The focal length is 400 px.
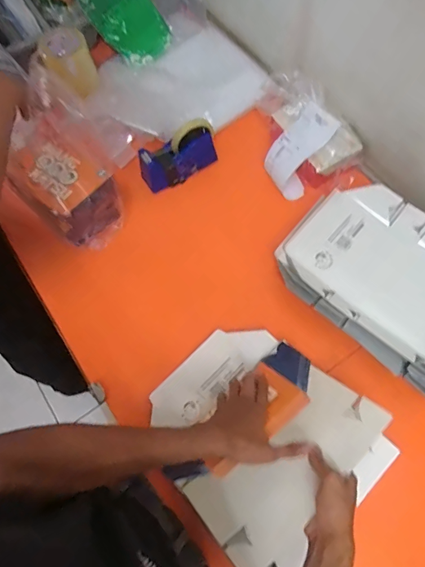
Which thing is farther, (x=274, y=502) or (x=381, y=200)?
(x=381, y=200)

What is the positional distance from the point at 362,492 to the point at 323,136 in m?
0.64

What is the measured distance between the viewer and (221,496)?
57.7 cm

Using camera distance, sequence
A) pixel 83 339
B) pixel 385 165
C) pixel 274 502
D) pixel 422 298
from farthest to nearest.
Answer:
pixel 83 339
pixel 385 165
pixel 422 298
pixel 274 502

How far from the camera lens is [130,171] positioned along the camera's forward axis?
0.91 metres

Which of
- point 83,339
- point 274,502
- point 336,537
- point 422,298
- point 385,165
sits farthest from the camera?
point 83,339

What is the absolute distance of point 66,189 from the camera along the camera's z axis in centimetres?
70.2

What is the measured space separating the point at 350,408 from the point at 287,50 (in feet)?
2.35

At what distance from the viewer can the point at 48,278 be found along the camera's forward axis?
80.9 centimetres

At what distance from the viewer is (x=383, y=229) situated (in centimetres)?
75.7

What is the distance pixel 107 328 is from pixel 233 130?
0.53 m

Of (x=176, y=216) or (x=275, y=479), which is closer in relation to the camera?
(x=275, y=479)

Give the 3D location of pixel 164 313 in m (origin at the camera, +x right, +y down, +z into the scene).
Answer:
(-0.115, 0.073, 0.972)

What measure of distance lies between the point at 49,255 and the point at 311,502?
60.9 cm

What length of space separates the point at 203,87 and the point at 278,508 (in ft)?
2.90

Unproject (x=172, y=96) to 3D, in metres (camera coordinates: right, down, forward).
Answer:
(-0.095, -0.450, 0.969)

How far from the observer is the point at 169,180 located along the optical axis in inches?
33.11

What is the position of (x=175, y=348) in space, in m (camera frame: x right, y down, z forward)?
(-0.094, 0.163, 1.012)

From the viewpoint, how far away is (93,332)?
932 millimetres

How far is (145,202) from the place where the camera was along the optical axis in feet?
2.78

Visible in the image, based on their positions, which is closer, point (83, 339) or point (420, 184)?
point (420, 184)

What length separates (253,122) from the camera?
881 mm

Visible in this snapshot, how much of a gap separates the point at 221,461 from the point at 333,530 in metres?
0.16
